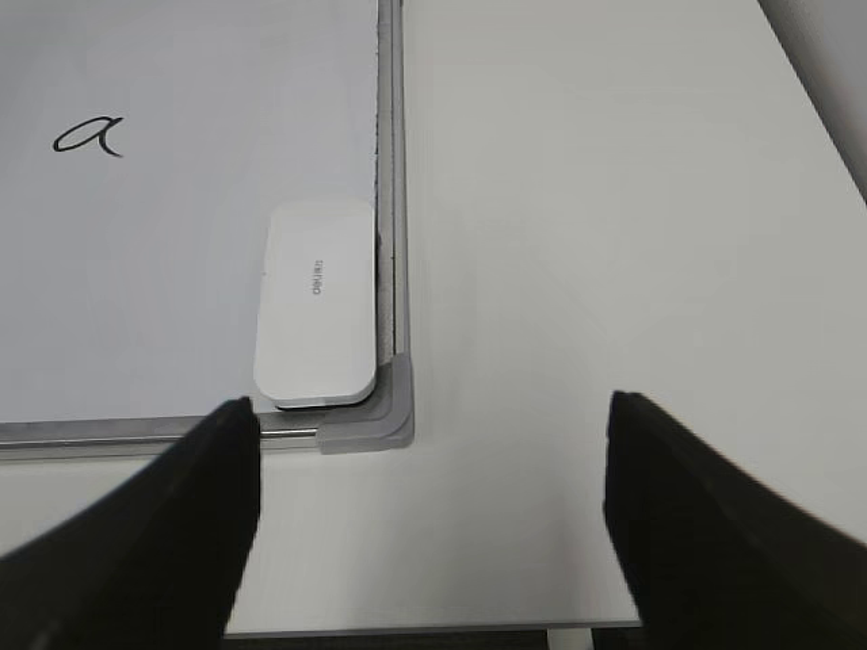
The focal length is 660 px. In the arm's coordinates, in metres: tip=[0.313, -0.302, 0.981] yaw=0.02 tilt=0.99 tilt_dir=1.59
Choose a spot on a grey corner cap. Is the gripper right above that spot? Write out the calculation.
Grey corner cap: pixel (373, 417)
Spot straight below the gripper: (422, 609)
Error right in the picture ≈ -0.025 m
Error up in the picture ≈ 0.091 m
Picture right, in the arm's axes = (cos(yaw), sin(yaw)) = (cos(0.02), sin(0.02)) = (1.000, 0.020)
Picture up, in the arm's axes = (-sin(yaw), cos(yaw)) = (-0.020, 1.000)
Move = error right × picture right + error up × picture up = -0.025 × (1.000, 0.020) + 0.091 × (-0.020, 1.000) = (-0.027, 0.090) m
Target = tip + move = (0.313, -0.302) + (-0.027, 0.090) = (0.286, -0.212) m
Length of the move = √((-0.027)² + 0.090²) = 0.094 m
Lined up (within 0.02 m)? 0.094 ≥ 0.02, so no
